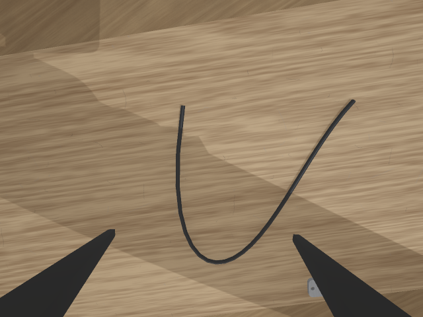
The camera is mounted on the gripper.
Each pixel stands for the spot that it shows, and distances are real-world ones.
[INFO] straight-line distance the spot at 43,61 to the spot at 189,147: 146 mm
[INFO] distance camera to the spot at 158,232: 217 mm
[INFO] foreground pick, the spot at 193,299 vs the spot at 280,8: the spot at 280,8
